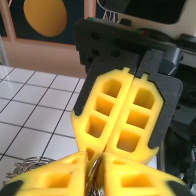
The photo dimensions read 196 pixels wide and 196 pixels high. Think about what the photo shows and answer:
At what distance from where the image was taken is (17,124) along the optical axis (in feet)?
1.866

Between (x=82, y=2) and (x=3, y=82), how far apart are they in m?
0.432

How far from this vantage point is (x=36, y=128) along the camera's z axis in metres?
0.562

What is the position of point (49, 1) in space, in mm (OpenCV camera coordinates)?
(-181, -357, 671)

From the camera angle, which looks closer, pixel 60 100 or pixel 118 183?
pixel 118 183

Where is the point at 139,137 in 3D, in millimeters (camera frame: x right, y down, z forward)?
(22, 21, 98)

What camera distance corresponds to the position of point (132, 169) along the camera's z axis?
0.073 metres

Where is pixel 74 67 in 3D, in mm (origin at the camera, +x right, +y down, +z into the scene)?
(-102, -135, 816)

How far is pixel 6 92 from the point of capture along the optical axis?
26.79 inches

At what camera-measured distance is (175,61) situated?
10.5 centimetres

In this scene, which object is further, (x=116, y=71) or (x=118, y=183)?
(x=116, y=71)

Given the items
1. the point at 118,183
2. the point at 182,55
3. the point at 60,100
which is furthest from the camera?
the point at 60,100

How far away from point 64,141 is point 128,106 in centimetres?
45.9

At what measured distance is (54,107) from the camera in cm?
63.3

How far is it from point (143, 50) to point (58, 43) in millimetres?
710

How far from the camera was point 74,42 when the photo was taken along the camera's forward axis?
29.61 inches

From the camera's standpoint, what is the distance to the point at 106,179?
0.068 metres

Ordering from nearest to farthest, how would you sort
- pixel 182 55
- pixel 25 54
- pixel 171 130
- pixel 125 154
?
pixel 125 154 < pixel 182 55 < pixel 171 130 < pixel 25 54

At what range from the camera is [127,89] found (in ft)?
0.341

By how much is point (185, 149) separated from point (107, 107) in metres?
0.449

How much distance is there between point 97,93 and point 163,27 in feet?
0.208

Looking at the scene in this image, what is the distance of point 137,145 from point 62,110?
547 millimetres

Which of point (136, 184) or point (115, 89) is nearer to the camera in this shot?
point (136, 184)
